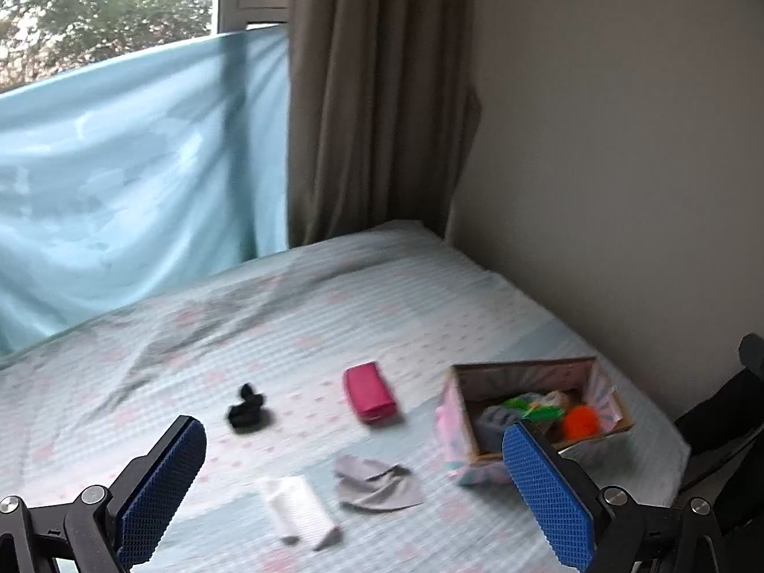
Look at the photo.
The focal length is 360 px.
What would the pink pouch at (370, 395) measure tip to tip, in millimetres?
104 mm
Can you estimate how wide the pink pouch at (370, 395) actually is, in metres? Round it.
0.07 m
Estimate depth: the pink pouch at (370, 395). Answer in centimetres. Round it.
58 cm
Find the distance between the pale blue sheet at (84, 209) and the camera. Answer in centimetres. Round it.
69 cm
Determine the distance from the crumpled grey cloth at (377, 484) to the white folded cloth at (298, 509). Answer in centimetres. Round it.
12 cm
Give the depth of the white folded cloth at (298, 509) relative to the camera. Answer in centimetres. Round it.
45 cm
